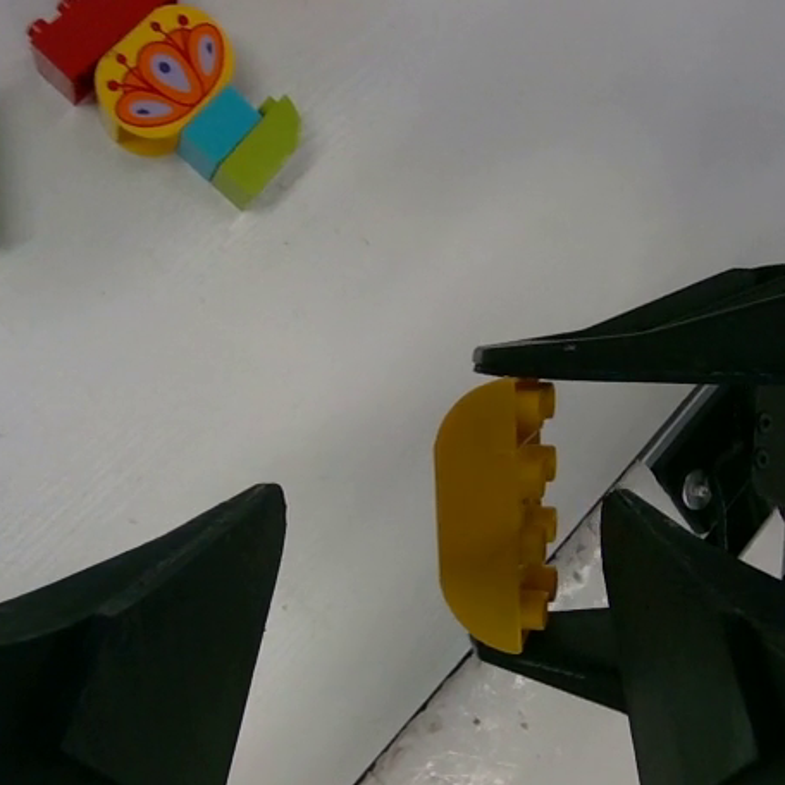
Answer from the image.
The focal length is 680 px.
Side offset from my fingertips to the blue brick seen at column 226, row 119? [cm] 9.9 centimeters to the left, roughly.
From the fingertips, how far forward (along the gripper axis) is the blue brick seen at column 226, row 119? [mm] Roughly 206 millimeters.
